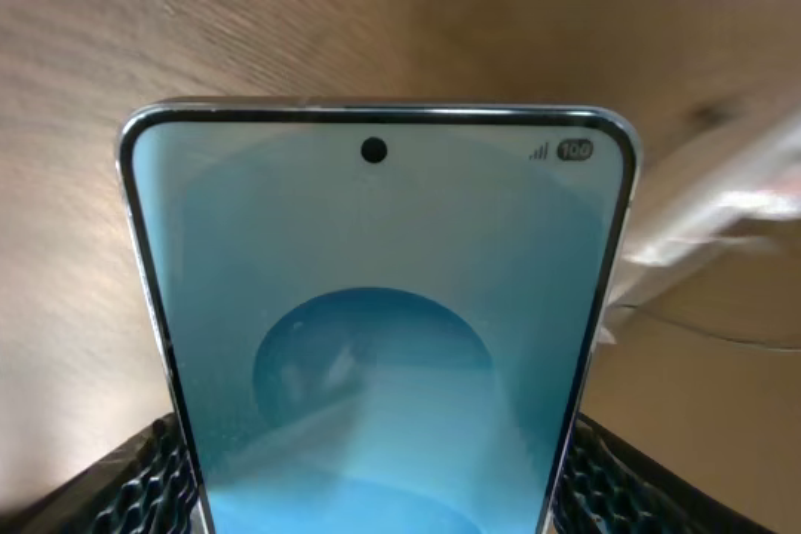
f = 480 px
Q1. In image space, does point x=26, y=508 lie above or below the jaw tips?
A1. below

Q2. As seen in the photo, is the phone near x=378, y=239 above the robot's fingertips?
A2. yes

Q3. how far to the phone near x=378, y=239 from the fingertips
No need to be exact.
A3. 47 mm

